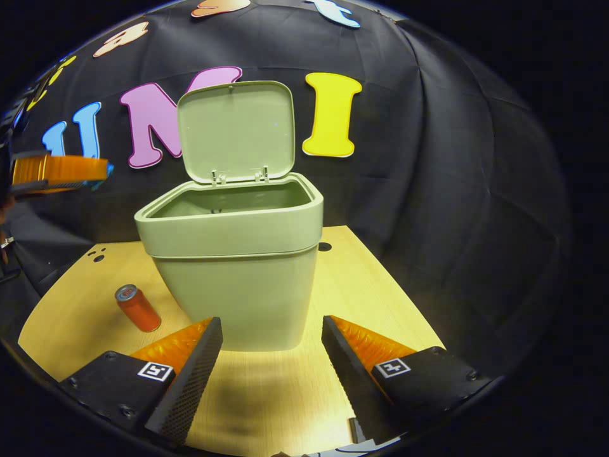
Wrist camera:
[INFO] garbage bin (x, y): column 236, row 254
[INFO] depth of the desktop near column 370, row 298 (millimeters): 424
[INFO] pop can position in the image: column 139, row 308
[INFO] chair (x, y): Not in frame
